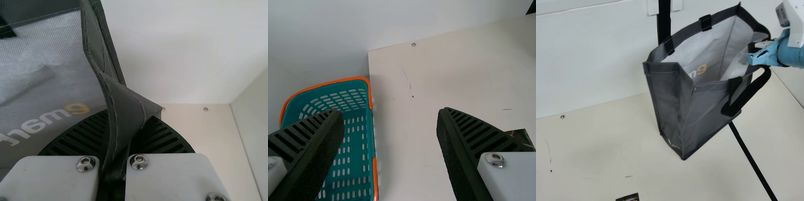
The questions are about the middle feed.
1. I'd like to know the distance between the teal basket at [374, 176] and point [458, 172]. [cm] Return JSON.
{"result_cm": 31.8}
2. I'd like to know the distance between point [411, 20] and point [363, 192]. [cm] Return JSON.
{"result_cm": 54.9}
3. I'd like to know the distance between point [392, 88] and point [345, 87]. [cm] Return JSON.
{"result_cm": 14.2}
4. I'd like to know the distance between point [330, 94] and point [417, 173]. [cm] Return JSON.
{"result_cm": 34.3}
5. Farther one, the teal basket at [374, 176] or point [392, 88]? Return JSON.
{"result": "point [392, 88]"}
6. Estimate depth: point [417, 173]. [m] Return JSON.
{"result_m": 0.392}
